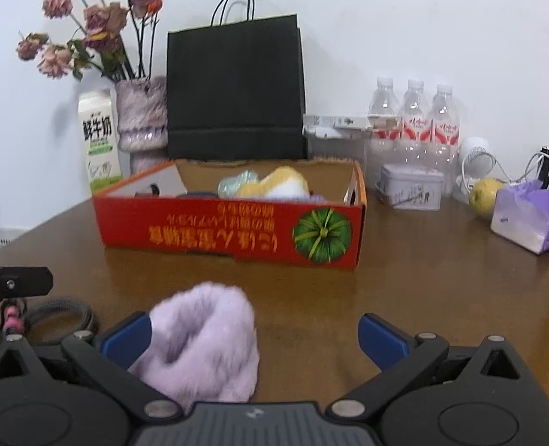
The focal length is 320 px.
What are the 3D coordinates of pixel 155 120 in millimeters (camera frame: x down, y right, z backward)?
(-202, -229, -568)

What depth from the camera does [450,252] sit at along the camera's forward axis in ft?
1.17

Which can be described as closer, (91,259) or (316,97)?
(91,259)

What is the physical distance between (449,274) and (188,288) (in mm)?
275

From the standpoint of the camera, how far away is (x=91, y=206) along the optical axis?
56.6cm

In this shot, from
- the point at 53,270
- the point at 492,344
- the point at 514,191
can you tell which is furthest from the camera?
the point at 514,191

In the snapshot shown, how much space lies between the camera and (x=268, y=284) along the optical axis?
301 mm

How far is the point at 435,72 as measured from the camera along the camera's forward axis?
1.772ft

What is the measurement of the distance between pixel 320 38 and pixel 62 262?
601 millimetres

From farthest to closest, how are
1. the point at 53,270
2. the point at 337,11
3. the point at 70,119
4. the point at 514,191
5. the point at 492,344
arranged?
1. the point at 70,119
2. the point at 337,11
3. the point at 514,191
4. the point at 53,270
5. the point at 492,344

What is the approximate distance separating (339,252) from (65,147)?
2.706 feet

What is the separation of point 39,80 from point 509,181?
1247 mm

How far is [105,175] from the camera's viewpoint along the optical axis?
58.1cm

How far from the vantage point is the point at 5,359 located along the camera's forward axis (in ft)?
0.18

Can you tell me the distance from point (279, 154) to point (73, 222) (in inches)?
15.21

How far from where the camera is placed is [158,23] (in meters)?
0.60

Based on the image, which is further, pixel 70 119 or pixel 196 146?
pixel 70 119

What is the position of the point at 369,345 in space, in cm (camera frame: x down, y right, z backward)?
(4.7, 3.8, -11.3)

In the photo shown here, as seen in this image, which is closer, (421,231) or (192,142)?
(421,231)

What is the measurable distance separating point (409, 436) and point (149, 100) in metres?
0.63

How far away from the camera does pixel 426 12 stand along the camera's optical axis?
494 mm

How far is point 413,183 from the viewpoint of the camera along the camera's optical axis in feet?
1.63

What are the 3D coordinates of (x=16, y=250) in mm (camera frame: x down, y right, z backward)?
(37, -405, -381)
